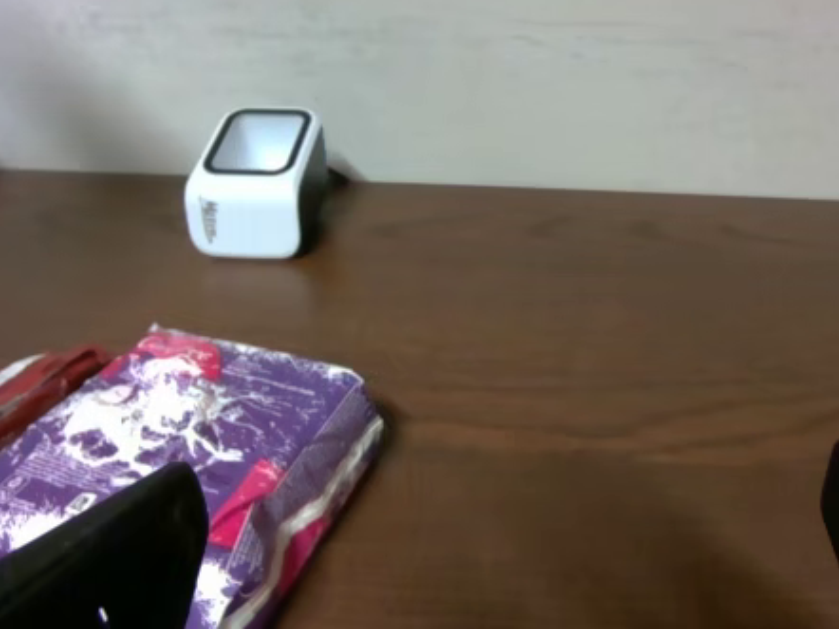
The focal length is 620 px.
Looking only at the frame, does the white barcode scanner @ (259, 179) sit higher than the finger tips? Yes
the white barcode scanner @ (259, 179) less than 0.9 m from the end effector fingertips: Yes
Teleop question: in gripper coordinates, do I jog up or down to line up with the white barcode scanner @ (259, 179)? Down
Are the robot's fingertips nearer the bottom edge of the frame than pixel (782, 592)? No
